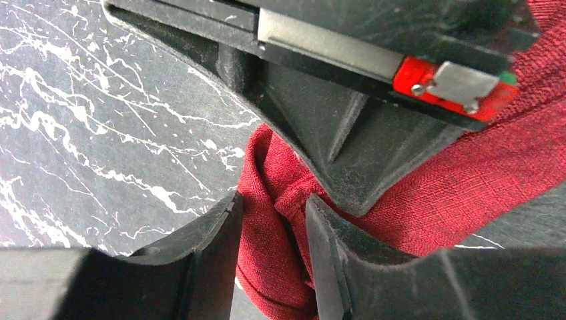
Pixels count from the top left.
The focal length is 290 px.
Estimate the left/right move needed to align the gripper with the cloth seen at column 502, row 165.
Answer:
right 8.0 cm
